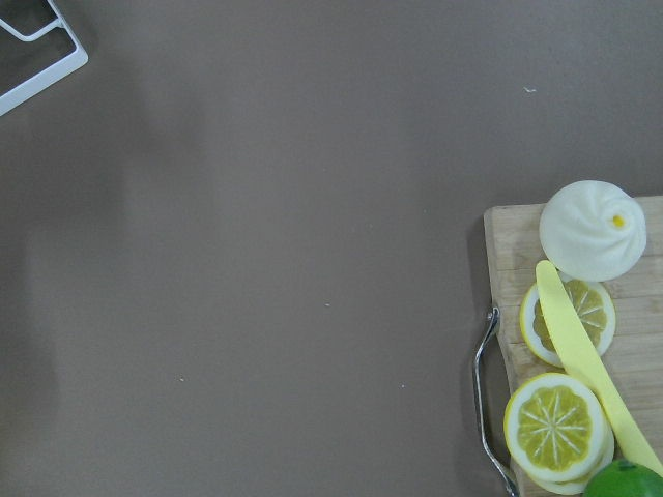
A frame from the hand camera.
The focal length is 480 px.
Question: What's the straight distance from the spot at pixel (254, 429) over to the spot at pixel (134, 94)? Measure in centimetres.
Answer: 22.6cm

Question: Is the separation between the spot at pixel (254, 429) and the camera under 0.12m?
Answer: Nope

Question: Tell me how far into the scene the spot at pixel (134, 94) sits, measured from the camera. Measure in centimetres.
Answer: 31.4cm

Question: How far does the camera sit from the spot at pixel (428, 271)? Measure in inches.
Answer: 12.0in

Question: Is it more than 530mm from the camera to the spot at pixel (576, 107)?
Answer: Nope

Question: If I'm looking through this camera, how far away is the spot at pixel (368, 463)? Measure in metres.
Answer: 0.288m

